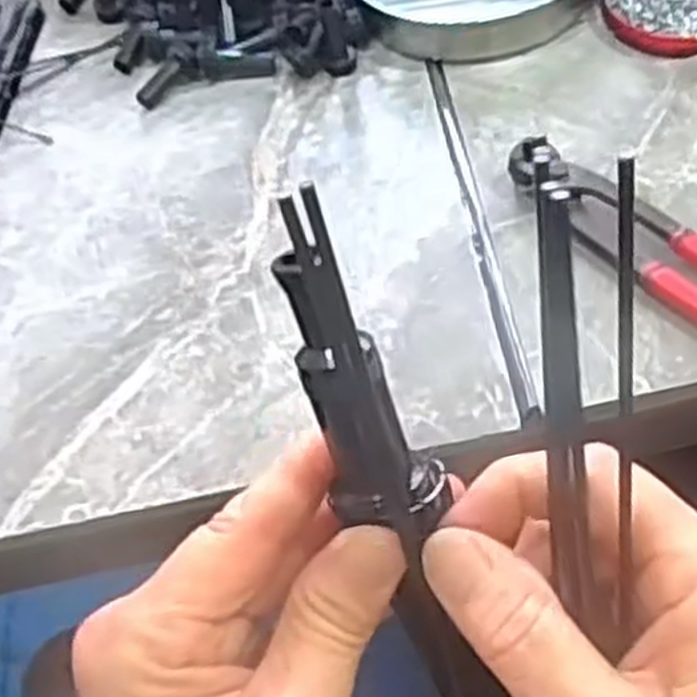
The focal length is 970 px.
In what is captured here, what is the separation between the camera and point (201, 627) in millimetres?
229

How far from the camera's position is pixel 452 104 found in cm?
53.5

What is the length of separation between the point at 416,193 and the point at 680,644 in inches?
12.99

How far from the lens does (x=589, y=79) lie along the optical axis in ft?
1.720

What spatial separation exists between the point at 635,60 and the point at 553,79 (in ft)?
0.148

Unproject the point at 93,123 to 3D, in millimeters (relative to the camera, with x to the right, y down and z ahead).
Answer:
(-127, -113, 564)

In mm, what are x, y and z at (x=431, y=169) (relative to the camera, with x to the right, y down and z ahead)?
(45, -88, 508)

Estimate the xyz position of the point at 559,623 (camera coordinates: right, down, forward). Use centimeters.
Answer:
(4.8, 6.3, 21.1)

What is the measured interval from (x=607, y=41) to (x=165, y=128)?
0.239 meters

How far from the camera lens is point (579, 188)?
46.9 cm

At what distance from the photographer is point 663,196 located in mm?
467

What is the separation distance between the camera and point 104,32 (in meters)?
0.607

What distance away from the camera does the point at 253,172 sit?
52.7 cm

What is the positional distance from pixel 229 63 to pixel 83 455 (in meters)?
0.237

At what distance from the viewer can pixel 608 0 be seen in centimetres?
54.3

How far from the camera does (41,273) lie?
20.02 inches

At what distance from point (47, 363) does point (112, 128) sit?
0.483 feet
